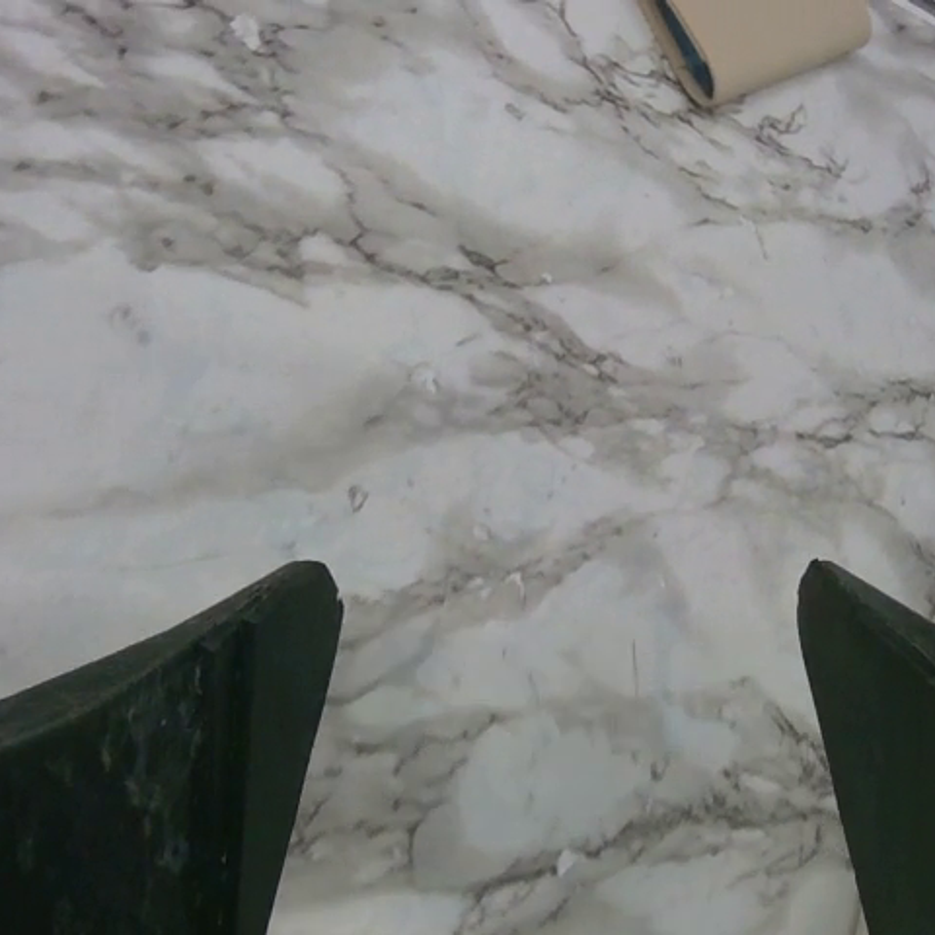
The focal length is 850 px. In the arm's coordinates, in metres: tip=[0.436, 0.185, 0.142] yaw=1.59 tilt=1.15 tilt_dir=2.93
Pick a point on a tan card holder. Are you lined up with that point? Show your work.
Tan card holder: pixel (741, 43)
Spot straight below the gripper: (396, 615)
Gap right in the picture ≈ 0.125 m
Gap up in the picture ≈ 0.229 m
Picture right, in the arm's axes = (cos(yaw), sin(yaw)) = (cos(1.59), sin(1.59)) = (-0.019, 1.000)
Picture up, in the arm's axes = (-sin(yaw), cos(yaw)) = (-1.000, -0.019)
Move = gap right × picture right + gap up × picture up = 0.125 × (-0.019, 1.000) + 0.229 × (-1.000, -0.019) = (-0.231, 0.121) m
Target = tip + move = (0.436, 0.185) + (-0.231, 0.121) = (0.205, 0.306) m
Distance to move = √((-0.231)² + 0.121²) = 0.261 m
Lined up (within 0.02 m)? 0.261 ≥ 0.02, so no
